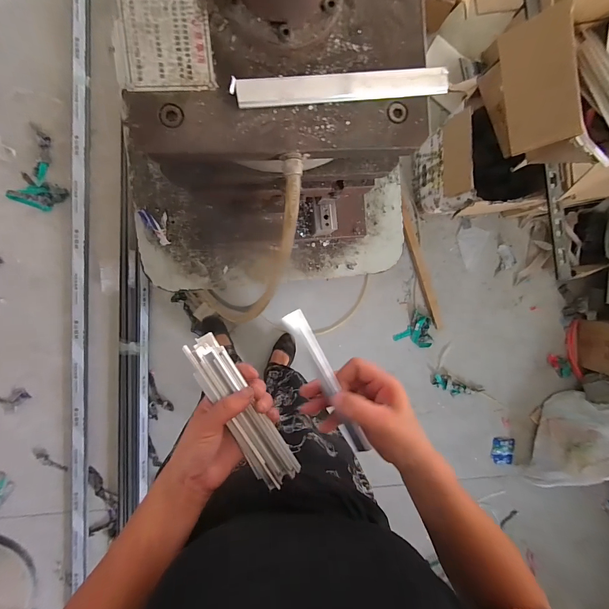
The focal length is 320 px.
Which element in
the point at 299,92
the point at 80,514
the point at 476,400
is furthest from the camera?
the point at 476,400

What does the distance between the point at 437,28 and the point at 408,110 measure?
5.007 ft

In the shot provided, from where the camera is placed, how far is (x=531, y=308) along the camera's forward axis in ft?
5.167

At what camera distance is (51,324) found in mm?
1286

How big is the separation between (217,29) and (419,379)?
150.8 cm

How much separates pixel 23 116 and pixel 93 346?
2.906ft

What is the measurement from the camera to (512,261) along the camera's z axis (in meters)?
1.529

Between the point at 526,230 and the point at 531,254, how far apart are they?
0.392ft

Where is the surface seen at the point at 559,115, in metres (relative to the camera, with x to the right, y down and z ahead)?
(0.625, -0.463, 0.793)

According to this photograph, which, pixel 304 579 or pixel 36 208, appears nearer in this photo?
pixel 304 579

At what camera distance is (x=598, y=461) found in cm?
140.9

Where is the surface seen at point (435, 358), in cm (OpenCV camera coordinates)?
(60.8, 24.9, 149.8)

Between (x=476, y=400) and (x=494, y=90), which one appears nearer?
(x=494, y=90)

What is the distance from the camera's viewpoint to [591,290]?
1.506m

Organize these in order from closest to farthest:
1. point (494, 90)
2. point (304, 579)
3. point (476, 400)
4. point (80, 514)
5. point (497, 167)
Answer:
point (304, 579)
point (494, 90)
point (497, 167)
point (80, 514)
point (476, 400)

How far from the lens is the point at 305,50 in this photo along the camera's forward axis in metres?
0.235

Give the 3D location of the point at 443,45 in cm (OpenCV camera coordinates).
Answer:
(58.2, -108.3, 135.1)

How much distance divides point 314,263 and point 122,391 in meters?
1.130

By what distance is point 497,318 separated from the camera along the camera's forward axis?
1.540m

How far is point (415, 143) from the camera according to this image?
0.257 metres

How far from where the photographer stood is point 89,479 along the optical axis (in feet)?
4.312

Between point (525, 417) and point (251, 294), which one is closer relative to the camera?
point (251, 294)

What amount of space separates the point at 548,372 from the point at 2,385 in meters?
2.442
